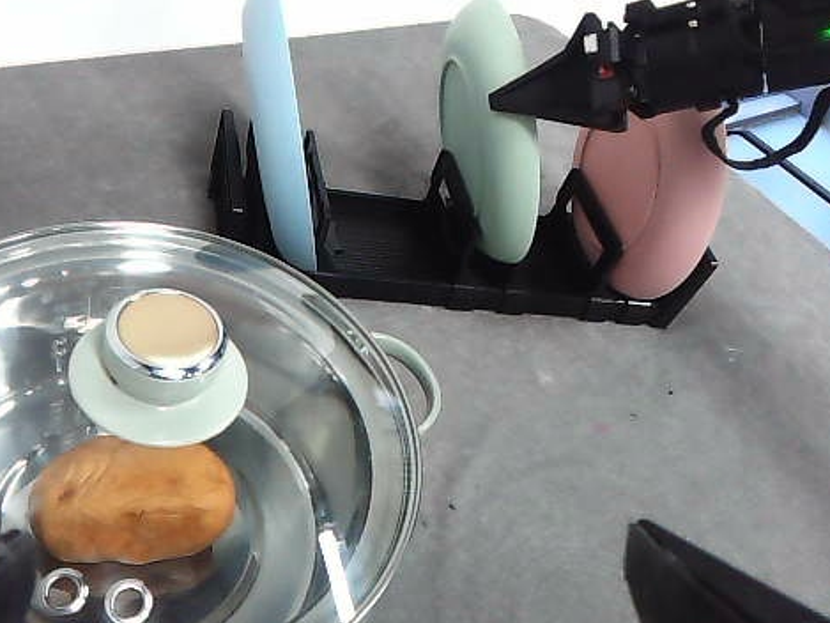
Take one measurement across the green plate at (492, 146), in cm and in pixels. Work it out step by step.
Actual span ≈ 18.7 cm
Edge pixels: (468, 5), (508, 260)
Span in pixels = sqrt((508 - 468)^2 + (260 - 5)^2) = 258 px
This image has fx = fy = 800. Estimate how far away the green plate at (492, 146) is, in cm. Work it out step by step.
Depth = focal length * actual span / span in pixels = 800 * 18.7 / 258 = 58.0 cm
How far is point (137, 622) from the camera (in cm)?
28.1
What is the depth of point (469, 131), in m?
0.598
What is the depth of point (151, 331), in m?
0.307
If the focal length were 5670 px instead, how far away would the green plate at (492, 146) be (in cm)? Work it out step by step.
Depth = focal length * actual span / span in pixels = 5670 * 18.7 / 258 = 411.0 cm
